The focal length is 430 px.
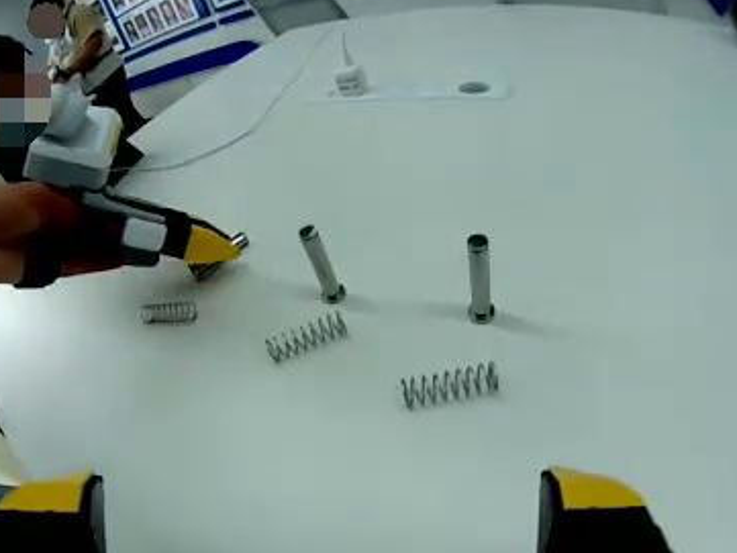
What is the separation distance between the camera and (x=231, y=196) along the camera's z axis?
1.452 feet

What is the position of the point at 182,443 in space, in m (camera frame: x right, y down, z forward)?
(-0.113, 0.105, 0.235)

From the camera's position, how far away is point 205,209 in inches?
17.24

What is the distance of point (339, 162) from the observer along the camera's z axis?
43.6 cm

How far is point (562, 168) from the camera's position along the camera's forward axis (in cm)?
34.3

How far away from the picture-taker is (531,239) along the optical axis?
0.959ft

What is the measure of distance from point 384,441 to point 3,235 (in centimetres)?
27.7

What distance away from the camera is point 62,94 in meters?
0.215

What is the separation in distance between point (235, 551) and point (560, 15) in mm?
1002

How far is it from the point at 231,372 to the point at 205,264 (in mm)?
117

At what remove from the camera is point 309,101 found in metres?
0.600

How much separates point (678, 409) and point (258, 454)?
23.4 cm

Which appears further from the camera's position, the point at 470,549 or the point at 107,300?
the point at 107,300

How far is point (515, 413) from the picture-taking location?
0.207 m

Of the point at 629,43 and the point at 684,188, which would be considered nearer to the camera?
the point at 684,188

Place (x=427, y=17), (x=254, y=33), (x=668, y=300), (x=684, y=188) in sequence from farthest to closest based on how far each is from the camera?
(x=254, y=33) > (x=427, y=17) > (x=684, y=188) > (x=668, y=300)

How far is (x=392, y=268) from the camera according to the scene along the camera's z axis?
1.002ft

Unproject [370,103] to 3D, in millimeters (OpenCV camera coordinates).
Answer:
(6, -228, 535)

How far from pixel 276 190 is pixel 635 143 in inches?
14.45

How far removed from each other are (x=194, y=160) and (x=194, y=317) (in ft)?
1.067

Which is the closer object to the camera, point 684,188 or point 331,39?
point 684,188

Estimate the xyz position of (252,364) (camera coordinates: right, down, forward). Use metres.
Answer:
(-0.075, 0.058, 0.271)

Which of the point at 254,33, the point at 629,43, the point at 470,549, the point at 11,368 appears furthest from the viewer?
the point at 254,33
